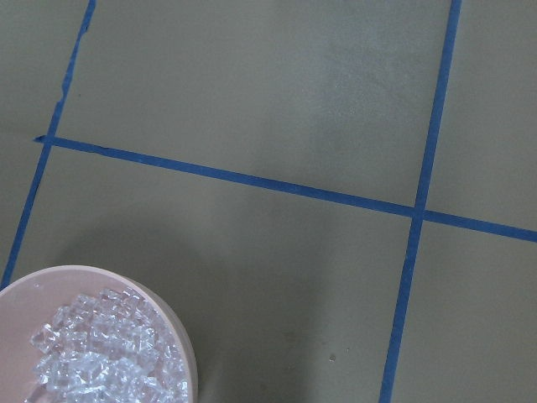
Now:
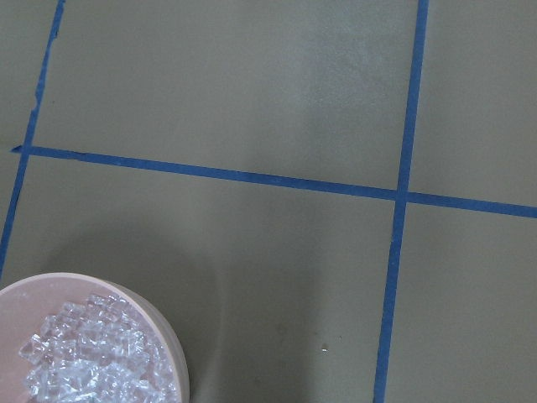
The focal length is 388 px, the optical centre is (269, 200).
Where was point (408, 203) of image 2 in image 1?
[424, 221]
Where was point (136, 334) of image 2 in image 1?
[148, 331]
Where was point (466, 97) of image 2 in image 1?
[489, 121]
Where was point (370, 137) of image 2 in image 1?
[391, 153]
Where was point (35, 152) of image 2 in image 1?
[58, 143]
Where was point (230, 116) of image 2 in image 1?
[253, 122]
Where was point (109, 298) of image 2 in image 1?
[123, 293]
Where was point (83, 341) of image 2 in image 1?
[95, 334]
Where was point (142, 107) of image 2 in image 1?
[167, 107]
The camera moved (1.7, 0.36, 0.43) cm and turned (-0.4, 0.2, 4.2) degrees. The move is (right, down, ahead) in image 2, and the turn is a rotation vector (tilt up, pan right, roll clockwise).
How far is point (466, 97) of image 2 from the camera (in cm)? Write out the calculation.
In image 1: (489, 121)
Lens distortion: small
With the camera's turn undone = (489, 121) rotated by (0.4, -0.2, -4.2) degrees = (481, 102)
Shift in x = 481 - 466 = 15 px
Pixels from centre = 481 - 269 = 212 px
Depth = (focal length * move right - pixels from centre * move ahead) / shift = (388 * 1.7 - 212 * 0.43) / 15 = (659.6 - 91.16) / 15 = 568.44 / 15 = 37.9 cm
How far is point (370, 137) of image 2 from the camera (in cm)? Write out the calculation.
In image 1: (391, 153)
Lens distortion: small
With the camera's turn undone = (391, 153) rotated by (0.4, -0.2, -4.2) degrees = (386, 142)
Shift in x = 386 - 370 = 16 px
Pixels from centre = 386 - 269 = 117 px
Depth = (focal length * move right - pixels from centre * move ahead) / shift = (388 * 1.7 - 117 * 0.43) / 16 = (659.6 - 50.31) / 16 = 609.29 / 16 = 38.1 cm
